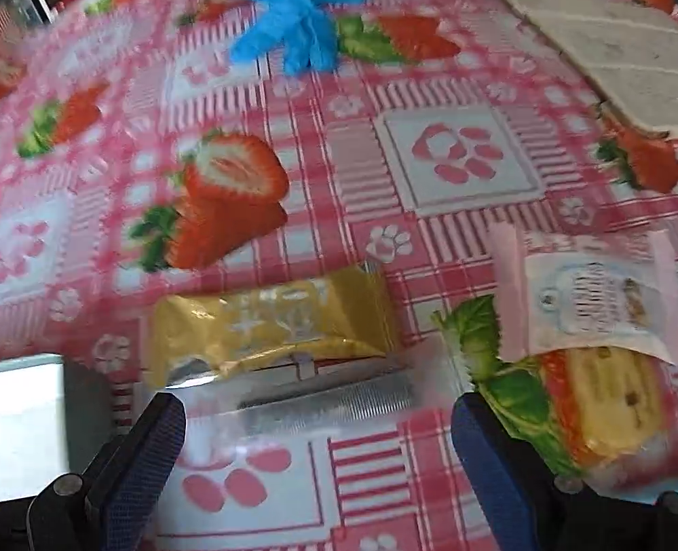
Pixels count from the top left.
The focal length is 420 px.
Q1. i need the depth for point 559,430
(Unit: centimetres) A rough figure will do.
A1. 13 centimetres

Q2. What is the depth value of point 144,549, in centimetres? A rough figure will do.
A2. 12 centimetres

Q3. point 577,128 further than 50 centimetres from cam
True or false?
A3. False

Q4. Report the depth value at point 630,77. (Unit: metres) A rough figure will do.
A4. 0.22 metres

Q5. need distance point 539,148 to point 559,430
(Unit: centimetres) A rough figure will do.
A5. 14 centimetres

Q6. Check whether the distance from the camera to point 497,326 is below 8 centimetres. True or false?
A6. False

